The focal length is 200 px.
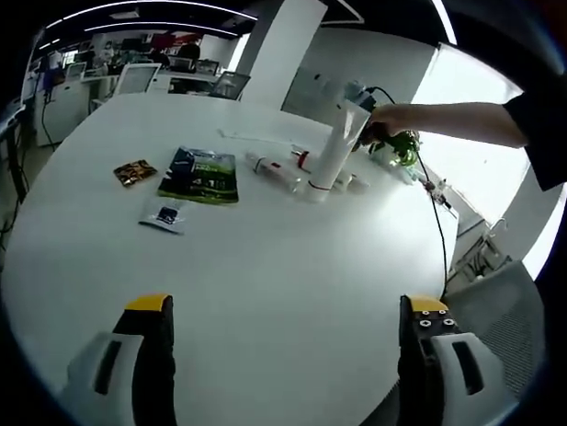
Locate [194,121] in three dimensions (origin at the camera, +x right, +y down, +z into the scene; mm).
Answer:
(-255, -257, 467)

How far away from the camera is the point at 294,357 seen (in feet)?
0.449

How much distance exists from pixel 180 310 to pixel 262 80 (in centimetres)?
299.7

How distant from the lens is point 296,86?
10.517 ft

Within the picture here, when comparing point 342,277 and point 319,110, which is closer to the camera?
point 342,277

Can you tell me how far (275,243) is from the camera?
9.38 inches

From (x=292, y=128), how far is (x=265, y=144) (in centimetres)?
34.8

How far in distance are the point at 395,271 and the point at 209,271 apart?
28.4 centimetres

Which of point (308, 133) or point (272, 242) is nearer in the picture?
point (272, 242)

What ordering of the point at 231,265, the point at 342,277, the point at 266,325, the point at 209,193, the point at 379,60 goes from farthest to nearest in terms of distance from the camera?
1. the point at 379,60
2. the point at 209,193
3. the point at 342,277
4. the point at 231,265
5. the point at 266,325

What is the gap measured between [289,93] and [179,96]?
129.42 inches

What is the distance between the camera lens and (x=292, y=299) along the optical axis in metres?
0.186

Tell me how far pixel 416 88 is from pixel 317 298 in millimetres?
2854

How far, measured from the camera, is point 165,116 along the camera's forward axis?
1.461ft

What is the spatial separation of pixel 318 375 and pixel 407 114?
42.2cm

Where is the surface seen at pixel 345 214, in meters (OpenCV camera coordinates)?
(0.119, 0.004, 0.358)

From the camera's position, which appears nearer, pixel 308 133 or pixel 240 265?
pixel 240 265

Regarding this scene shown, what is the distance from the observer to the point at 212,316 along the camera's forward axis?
143mm

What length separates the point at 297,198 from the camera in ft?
1.111

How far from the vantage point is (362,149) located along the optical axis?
1.064m

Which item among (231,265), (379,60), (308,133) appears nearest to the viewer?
(231,265)

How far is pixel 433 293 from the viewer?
0.266 m

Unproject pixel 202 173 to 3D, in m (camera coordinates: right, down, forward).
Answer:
(-0.131, -0.063, 0.290)
